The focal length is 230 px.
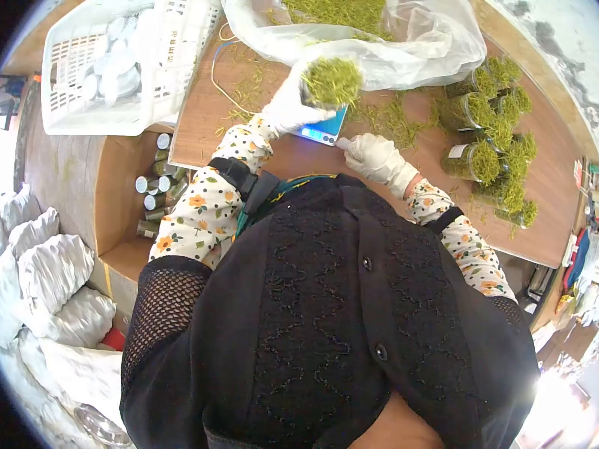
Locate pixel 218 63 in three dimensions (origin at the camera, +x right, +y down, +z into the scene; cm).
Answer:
(-19.9, -37.0, 41.7)

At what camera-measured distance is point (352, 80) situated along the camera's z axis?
0.29m

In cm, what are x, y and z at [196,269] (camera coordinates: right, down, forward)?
(-10.1, 4.4, 20.6)

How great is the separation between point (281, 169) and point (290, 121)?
157 mm

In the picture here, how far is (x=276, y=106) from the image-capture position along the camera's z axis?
1.055 feet

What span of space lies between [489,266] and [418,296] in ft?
0.64

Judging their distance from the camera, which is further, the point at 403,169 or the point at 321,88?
the point at 403,169

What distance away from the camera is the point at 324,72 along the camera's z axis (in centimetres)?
29.0

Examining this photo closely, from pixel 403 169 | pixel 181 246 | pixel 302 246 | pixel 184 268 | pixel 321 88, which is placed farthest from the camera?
pixel 403 169

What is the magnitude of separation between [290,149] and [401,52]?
31.1 centimetres

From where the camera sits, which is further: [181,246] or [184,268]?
[181,246]

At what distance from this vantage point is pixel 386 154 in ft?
1.25

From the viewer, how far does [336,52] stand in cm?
33.2

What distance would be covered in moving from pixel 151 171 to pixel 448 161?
1345mm

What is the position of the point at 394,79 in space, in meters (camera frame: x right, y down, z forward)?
(0.174, -0.275, 0.345)

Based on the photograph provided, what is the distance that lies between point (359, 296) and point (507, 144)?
52.5cm

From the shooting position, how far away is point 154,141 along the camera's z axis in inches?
39.38

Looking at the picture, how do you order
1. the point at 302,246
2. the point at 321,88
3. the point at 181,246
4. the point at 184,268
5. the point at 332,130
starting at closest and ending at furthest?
the point at 302,246 → the point at 184,268 → the point at 181,246 → the point at 321,88 → the point at 332,130

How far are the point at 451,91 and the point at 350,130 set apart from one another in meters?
0.31

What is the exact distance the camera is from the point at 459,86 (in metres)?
0.39

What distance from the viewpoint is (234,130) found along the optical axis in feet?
1.05

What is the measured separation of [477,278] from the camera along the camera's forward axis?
0.775 ft

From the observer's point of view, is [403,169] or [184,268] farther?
[403,169]
